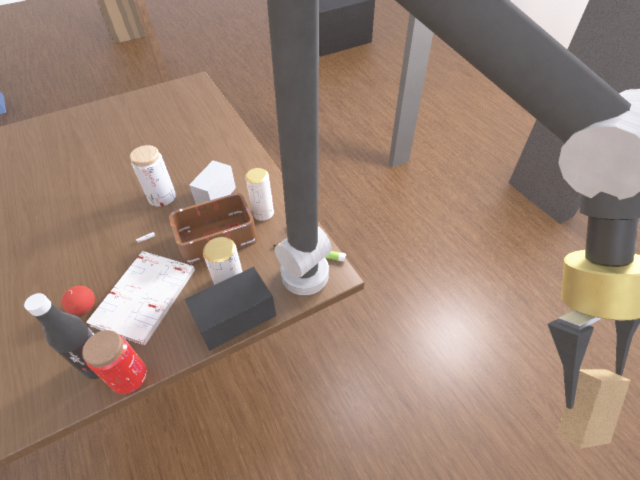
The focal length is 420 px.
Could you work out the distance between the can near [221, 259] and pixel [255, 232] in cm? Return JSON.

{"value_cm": 18.0}

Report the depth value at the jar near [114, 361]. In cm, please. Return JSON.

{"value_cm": 70.3}

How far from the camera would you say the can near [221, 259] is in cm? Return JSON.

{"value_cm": 83.1}

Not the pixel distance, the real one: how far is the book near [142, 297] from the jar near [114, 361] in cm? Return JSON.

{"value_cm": 21.8}

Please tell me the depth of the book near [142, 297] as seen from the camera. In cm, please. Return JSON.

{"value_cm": 90.2}

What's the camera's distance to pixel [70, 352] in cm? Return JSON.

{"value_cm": 71.8}

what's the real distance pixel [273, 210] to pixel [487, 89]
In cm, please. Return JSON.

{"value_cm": 234.7}

